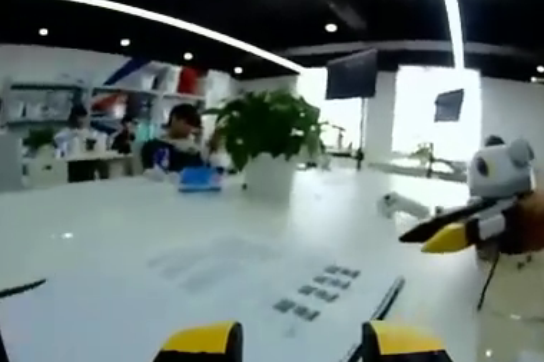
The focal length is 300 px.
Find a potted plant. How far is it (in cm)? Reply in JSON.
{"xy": [265, 128], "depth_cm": 76.1}
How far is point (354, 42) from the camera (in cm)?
486.6
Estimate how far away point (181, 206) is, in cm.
68.7
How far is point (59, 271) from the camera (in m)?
0.28
